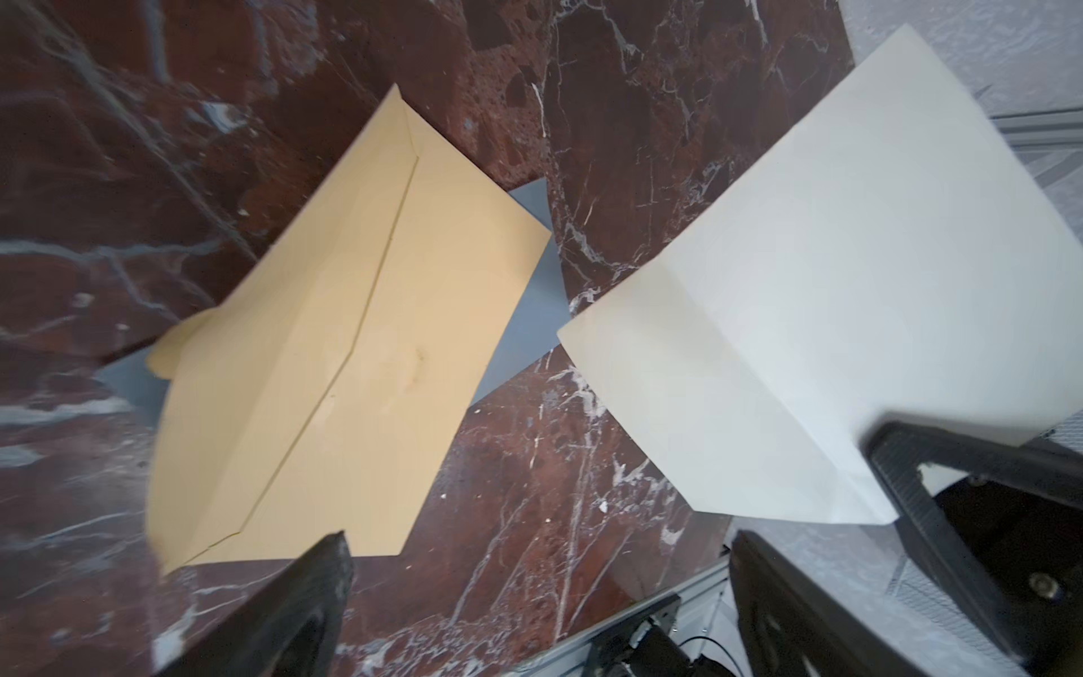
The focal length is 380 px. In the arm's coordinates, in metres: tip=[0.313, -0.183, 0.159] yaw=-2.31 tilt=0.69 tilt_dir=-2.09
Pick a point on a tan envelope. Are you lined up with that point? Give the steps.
Tan envelope: pixel (325, 374)
Spot straight below the gripper: (367, 366)
Error right in the picture ≈ -0.020 m
Error up in the picture ≈ 0.001 m
Picture right, in the arm's axes = (cos(yaw), sin(yaw)) = (cos(-2.31), sin(-2.31)) = (-0.674, -0.739)
Picture up, in the arm's axes = (-sin(yaw), cos(yaw)) = (0.739, -0.674)
Move = error right × picture right + error up × picture up = -0.020 × (-0.674, -0.739) + 0.001 × (0.739, -0.674) = (0.014, 0.014) m
Target = tip + move = (0.313, -0.183) + (0.014, 0.014) = (0.327, -0.169) m
Distance to move = √(0.014² + 0.014²) = 0.01980 m
Lined up (within 0.02 m)? 0.01980 < 0.02, so yes
